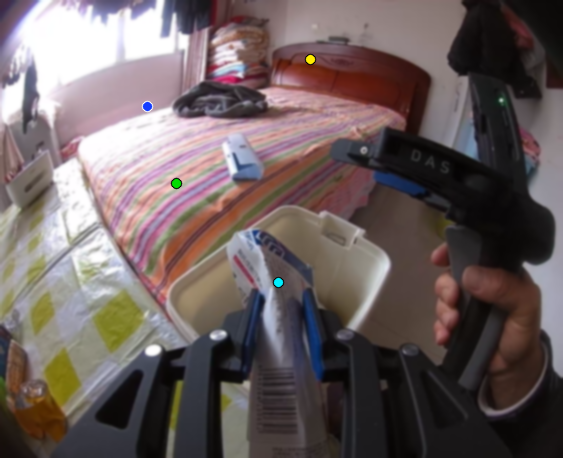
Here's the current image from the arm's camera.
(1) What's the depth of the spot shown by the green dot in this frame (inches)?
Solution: 13.2
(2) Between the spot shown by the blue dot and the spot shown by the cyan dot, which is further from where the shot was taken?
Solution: spot shown by the blue dot
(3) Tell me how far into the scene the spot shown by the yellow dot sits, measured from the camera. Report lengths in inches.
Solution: 65.3
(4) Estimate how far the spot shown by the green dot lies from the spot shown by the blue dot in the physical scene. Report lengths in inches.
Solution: 102.8
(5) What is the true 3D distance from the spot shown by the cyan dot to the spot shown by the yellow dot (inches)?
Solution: 97.1
